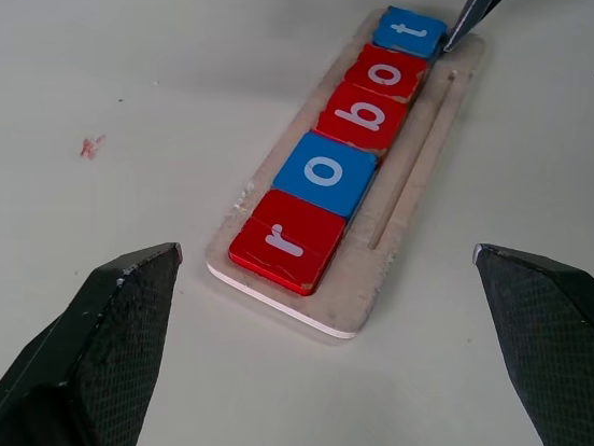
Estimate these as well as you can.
How much further from the camera does the wooden tray at (413, 150) appear to be than point (149, 387) (inches)?
4.0
How far is the wooden tray at (413, 150) from point (113, 287) (inches)?
5.7
Which of point (201, 134) and point (282, 37) is at the front, depth-wise?
point (201, 134)
point (113, 287) vs point (334, 403), which is further away
point (334, 403)
quick q: point (526, 286) farther from cam than point (185, 189)?
No.
